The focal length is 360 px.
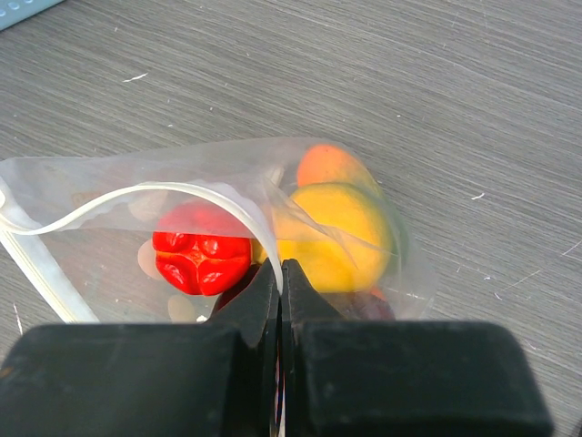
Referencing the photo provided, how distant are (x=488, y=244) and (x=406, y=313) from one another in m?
0.096

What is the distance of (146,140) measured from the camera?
341mm

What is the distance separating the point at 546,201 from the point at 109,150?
0.406m

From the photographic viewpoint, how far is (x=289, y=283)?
0.368 ft

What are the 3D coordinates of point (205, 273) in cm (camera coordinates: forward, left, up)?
(21.1, 4.7, -3.0)

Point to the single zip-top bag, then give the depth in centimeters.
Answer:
(101, 177), 34.3 centimeters

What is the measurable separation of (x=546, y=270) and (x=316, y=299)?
0.306m

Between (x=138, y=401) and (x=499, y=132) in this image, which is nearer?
(x=138, y=401)

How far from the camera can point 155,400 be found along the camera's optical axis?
0.030 m

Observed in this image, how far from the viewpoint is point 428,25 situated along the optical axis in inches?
13.13

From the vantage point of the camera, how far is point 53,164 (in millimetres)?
345

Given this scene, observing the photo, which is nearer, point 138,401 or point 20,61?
point 138,401

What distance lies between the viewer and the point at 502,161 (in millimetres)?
320

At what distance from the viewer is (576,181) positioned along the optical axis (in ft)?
1.031

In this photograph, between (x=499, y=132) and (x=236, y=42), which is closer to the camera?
(x=499, y=132)

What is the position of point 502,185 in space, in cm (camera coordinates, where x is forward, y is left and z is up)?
(31.8, -19.4, 3.4)

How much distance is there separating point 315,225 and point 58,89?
302mm

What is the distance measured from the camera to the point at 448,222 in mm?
318
